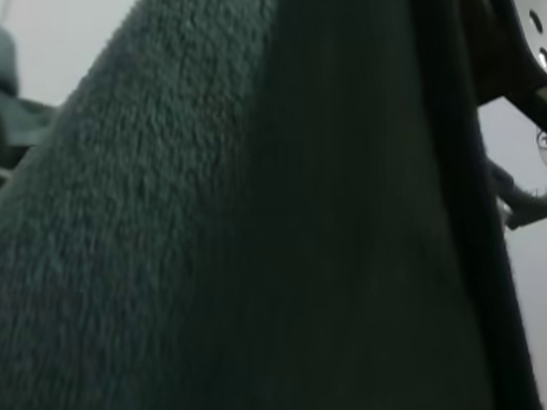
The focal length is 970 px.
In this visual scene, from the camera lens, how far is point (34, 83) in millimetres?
684

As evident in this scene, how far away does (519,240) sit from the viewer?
888 mm

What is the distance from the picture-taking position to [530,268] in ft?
2.895

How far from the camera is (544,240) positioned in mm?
882

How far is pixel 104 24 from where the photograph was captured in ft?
2.399
